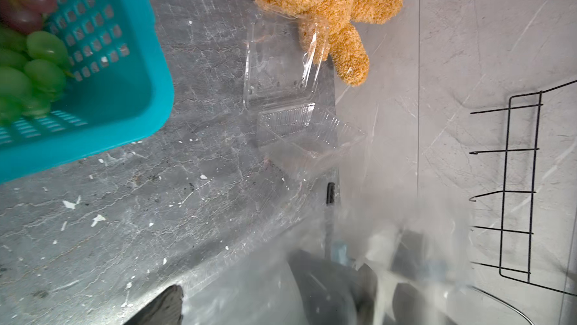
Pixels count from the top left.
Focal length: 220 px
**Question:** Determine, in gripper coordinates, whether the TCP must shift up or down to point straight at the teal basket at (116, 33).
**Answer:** up

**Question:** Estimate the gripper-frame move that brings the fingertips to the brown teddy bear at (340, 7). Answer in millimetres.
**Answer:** 91 mm right, 164 mm up, 405 mm forward

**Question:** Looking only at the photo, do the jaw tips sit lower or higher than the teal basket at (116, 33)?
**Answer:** lower

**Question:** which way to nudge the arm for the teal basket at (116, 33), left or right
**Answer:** left

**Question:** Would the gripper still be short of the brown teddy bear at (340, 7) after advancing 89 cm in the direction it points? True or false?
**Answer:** false

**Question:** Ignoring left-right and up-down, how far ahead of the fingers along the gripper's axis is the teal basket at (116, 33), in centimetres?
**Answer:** about 9.9 cm

